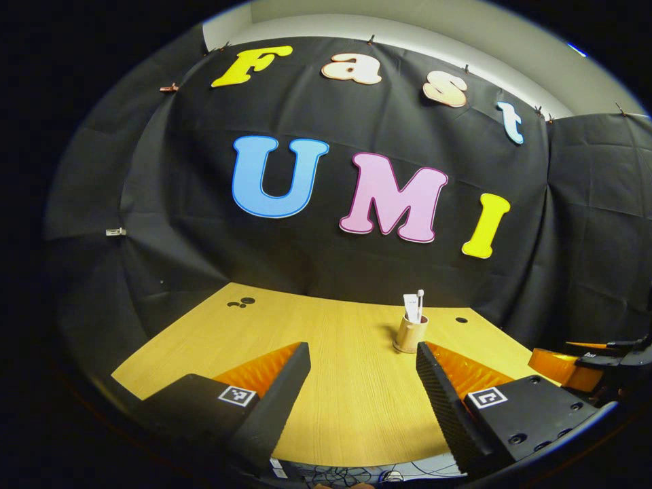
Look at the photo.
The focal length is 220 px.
depth of the spot at (x=442, y=188)
[mm] Return JSON.
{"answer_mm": 684}

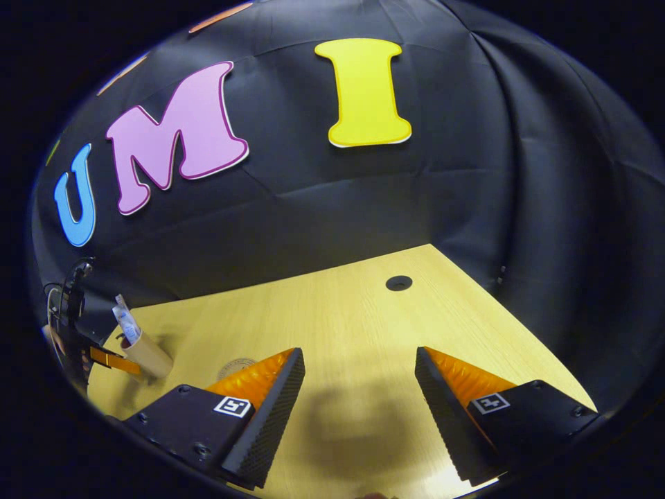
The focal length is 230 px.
depth of the spot at (x=244, y=296)
[mm] Return JSON.
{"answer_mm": 525}

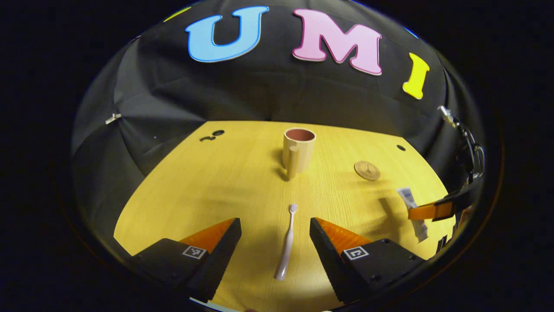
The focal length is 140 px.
depth of the spot at (x=275, y=198)
[mm] Return JSON.
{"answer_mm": 288}

